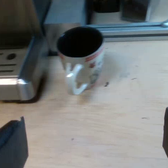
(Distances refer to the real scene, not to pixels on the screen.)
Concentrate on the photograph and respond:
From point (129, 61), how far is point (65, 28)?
153 mm

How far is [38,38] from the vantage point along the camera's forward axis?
457 millimetres

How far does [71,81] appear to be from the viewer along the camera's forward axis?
352 mm

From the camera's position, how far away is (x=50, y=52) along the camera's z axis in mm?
503

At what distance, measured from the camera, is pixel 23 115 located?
1.339 ft

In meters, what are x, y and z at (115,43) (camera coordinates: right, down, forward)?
(0.076, -0.098, 0.518)

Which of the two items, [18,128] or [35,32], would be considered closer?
[18,128]

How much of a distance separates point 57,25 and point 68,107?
0.17m

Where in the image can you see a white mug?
(81,57)

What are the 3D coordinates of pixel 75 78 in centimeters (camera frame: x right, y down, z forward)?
(-1.5, -0.9, 38.0)

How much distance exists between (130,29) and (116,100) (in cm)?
18.8

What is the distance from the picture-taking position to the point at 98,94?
420 mm

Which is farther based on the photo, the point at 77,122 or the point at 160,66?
the point at 160,66

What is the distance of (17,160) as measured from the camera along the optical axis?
0.10m

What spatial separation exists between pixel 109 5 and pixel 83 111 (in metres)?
0.32

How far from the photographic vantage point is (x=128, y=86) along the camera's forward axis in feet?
1.39

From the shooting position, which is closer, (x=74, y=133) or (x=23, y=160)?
(x=23, y=160)

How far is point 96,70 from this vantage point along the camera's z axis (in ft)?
1.26
